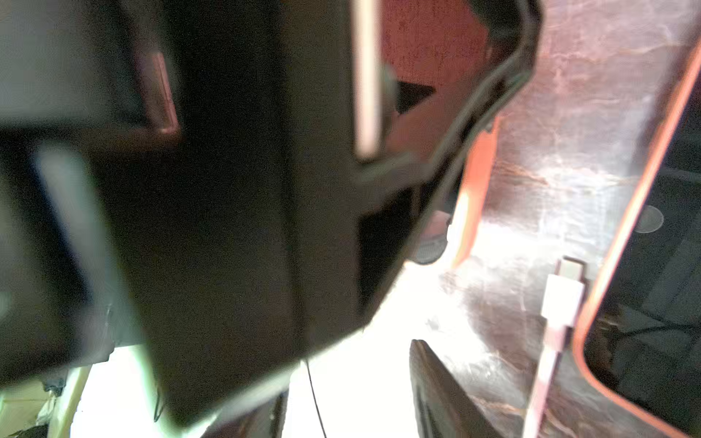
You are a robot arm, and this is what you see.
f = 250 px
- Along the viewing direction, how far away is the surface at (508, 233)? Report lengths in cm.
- 11.7 cm
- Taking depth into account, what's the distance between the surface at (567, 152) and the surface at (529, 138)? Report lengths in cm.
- 1.6 cm
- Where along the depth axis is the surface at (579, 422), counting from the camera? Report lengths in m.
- 0.092 m
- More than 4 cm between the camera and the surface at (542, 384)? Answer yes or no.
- Yes
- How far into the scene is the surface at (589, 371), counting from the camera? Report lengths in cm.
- 8.7 cm
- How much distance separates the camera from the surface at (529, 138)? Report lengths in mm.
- 119 mm
